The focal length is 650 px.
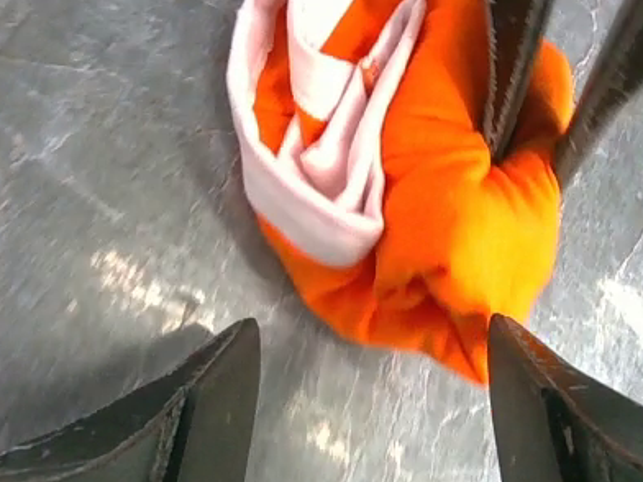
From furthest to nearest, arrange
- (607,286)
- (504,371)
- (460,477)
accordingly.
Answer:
1. (607,286)
2. (460,477)
3. (504,371)

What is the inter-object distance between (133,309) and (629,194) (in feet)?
0.674

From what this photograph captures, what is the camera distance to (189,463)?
3.69 inches

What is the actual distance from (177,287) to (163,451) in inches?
3.05

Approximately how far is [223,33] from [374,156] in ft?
0.176

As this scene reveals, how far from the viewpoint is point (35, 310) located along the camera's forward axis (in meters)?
0.143

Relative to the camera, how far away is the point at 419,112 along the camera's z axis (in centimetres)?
16.4

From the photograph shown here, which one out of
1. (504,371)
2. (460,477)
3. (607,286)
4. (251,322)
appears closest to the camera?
(504,371)

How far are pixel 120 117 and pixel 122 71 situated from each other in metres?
0.012

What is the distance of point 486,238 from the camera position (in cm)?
14.7

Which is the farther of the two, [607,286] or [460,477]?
[607,286]

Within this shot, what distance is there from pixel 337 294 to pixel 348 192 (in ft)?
0.095

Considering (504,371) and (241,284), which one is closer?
(504,371)

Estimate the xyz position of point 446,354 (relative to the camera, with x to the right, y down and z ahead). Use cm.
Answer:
(3.2, 2.9, 16.0)

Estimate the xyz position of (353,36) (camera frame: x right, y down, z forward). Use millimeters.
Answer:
(9, -55, 173)

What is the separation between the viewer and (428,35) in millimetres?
171

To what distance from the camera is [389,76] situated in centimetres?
16.7

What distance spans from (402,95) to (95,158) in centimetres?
7.6

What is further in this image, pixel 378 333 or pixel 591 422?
pixel 378 333

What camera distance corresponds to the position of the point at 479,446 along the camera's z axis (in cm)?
19.9

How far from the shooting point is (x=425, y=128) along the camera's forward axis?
0.532 ft

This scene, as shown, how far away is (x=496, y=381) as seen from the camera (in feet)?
0.446

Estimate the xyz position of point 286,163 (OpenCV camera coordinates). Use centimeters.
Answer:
(-0.8, -1.9, 16.2)
